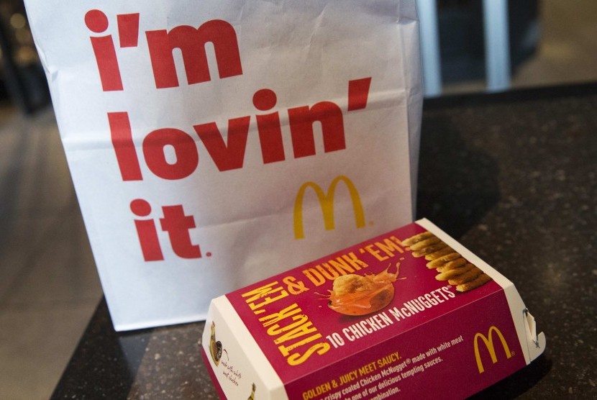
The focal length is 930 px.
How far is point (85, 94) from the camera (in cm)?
67.3
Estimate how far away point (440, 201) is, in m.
0.856
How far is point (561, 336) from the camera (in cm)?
67.4
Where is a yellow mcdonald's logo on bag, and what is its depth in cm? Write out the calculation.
Location: (326, 204)
Edge pixels: (294, 213), (359, 196)
Size in pixels = √((359 − 294)² + (213 − 196)²) = 67 px
Actual size ≈ 5.3 cm
Distance from the camera = focal length × actual size ÷ size in pixels = 930 × 5.3 ÷ 67 = 73.6 cm
